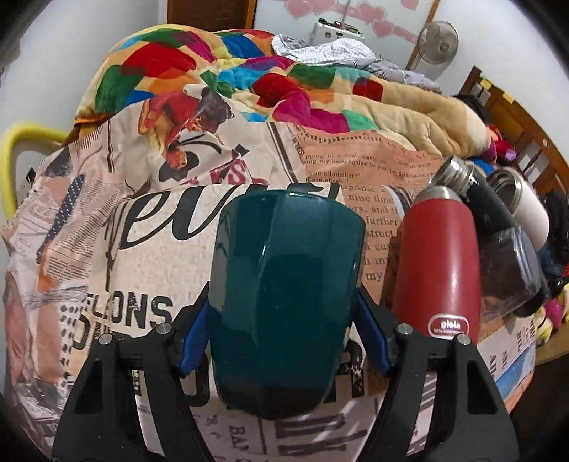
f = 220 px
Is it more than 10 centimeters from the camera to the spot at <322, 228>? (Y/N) N
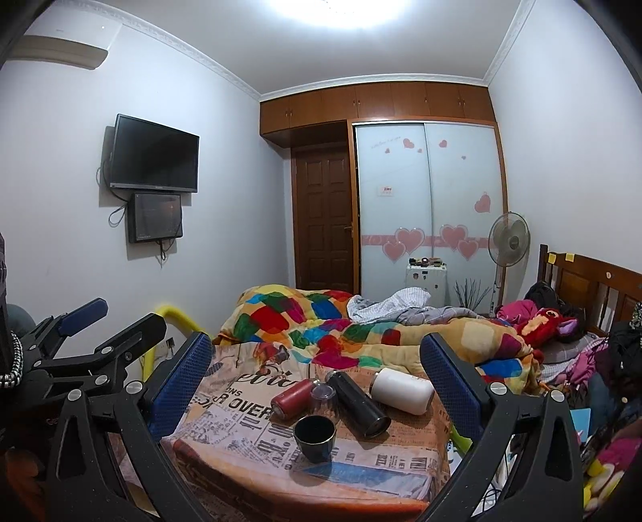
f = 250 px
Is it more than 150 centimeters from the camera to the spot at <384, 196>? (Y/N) Y
